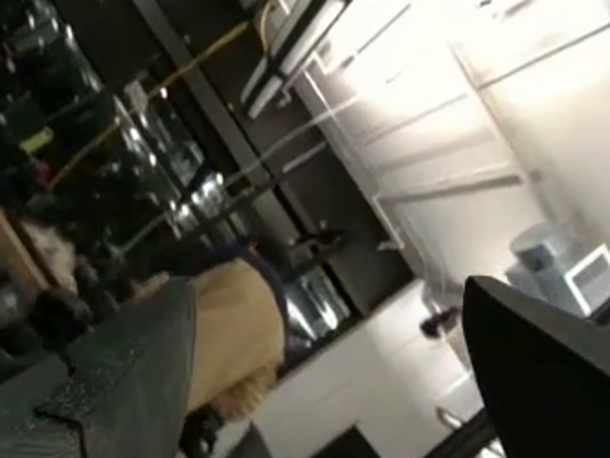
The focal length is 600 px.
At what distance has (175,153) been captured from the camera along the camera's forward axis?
405.3 centimetres

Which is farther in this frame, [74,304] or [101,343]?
[74,304]

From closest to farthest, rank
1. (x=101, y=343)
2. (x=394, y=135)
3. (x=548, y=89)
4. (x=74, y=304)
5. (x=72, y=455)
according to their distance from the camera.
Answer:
(x=72, y=455)
(x=101, y=343)
(x=74, y=304)
(x=548, y=89)
(x=394, y=135)

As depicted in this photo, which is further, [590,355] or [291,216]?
[291,216]

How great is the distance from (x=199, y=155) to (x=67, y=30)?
1.20 m

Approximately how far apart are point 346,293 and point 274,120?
4.574 feet

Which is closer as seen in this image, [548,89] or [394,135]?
[548,89]

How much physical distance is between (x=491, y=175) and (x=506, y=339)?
143.80 inches

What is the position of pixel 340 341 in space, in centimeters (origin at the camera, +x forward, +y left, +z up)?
(432.8, -25.0, -79.9)

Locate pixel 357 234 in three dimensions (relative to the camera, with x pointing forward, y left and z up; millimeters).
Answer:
(4603, -395, -38)

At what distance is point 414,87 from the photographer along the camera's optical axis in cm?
366.0

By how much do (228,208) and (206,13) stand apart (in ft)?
4.78

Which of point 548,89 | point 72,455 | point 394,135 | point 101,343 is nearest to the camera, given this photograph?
point 72,455

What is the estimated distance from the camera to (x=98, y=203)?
12.426 ft

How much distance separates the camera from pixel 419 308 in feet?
15.22

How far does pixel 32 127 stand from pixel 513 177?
9.545 ft

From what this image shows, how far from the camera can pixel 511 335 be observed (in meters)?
0.09

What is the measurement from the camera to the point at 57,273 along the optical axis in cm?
212.0

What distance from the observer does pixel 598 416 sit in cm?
7.1

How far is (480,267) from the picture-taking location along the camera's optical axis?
4189mm

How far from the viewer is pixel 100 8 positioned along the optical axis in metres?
3.94

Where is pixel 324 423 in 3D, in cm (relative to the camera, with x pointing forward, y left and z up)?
(414.5, -12.6, -132.9)

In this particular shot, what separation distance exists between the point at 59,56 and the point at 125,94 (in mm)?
480
